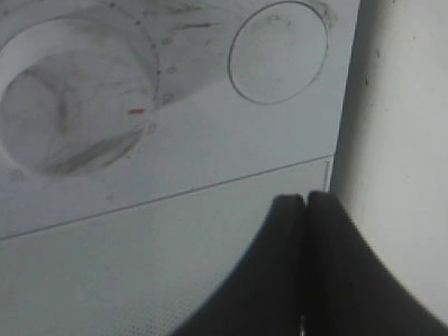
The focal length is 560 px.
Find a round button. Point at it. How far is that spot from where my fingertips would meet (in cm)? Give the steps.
Where the fingertips would meet: at (304, 235), depth ~ 12.0 cm
Round button: at (277, 51), depth ~ 17.9 cm
Forward = object depth - fingertip depth = 17.9 - 12.0 = 5.9 cm
Right of the fingertips ~ -0.8 cm
Down from the fingertips ~ -4.3 cm
Total distance = sqrt(forward**2 + right**2 + down**2) = sqrt(5.9**2 + (-0.8)**2 + (-4.3)**2) = 7.3 cm
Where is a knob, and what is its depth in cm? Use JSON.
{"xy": [71, 98], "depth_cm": 13.5}
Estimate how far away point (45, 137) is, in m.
0.136
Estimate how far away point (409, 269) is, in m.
0.211
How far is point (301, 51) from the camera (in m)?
0.183
